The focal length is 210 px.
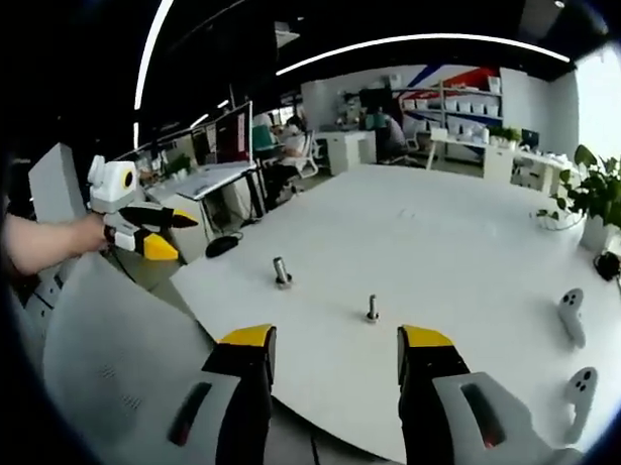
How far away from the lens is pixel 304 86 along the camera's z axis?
484.4 centimetres

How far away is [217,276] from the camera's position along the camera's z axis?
501mm

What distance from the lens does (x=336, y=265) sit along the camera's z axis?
0.463 metres

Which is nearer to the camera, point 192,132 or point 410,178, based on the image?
point 410,178

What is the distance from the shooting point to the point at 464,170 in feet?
11.039

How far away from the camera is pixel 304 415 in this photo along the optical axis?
201mm

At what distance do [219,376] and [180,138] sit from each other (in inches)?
240.34

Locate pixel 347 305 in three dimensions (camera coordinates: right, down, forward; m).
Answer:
(0.065, 0.129, 0.361)

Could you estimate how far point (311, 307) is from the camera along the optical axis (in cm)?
37.4

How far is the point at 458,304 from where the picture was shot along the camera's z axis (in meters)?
0.297

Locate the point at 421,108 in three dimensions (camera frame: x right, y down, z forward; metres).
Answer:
(2.770, -3.209, 4.252)

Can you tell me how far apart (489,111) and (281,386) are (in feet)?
18.958

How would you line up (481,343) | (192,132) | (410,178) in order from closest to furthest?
(481,343)
(410,178)
(192,132)

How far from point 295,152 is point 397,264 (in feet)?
9.092

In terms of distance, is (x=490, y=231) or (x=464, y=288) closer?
(x=464, y=288)

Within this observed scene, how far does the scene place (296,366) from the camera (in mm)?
271

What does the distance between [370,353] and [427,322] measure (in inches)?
4.34

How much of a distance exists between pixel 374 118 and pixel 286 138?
6.767 ft

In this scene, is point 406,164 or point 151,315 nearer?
point 151,315

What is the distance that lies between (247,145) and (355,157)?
11.151 ft

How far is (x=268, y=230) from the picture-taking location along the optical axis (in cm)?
67.1

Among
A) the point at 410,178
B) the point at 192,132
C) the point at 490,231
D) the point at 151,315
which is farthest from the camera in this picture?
the point at 192,132

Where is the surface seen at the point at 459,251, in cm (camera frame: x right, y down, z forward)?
(35.0, 4.5, 41.4)
